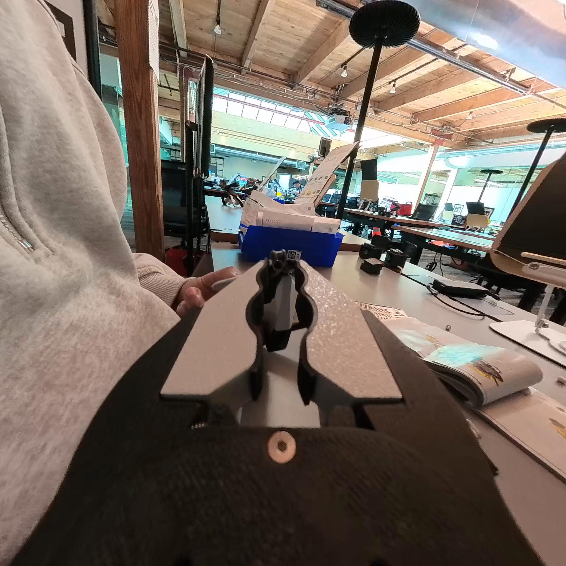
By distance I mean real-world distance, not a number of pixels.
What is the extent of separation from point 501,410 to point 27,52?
498mm

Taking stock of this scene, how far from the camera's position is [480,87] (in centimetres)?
457.7

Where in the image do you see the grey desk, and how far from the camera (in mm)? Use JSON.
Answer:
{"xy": [398, 294], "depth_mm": 597}

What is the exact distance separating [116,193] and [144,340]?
0.153 m

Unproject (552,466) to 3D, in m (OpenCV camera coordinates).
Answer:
(0.244, 0.166, 0.215)

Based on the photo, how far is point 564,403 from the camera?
0.300 meters

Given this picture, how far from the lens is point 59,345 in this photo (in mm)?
125

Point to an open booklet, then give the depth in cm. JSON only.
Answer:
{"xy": [478, 367], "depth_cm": 29.1}

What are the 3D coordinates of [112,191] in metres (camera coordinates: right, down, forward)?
(-0.164, -0.088, 0.228)

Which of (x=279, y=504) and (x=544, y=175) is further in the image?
(x=544, y=175)

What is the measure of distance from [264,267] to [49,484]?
12.6 centimetres

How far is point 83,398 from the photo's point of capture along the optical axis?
0.398ft

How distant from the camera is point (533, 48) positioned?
7.694ft

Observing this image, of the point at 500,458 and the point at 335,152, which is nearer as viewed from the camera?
the point at 500,458

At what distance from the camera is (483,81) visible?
14.204 feet

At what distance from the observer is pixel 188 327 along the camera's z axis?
8.5 centimetres

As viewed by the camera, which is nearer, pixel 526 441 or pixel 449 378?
pixel 526 441

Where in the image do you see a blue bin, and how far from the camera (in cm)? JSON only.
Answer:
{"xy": [291, 245], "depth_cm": 66.7}

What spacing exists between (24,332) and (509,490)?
13.68 inches

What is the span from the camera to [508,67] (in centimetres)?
374.5
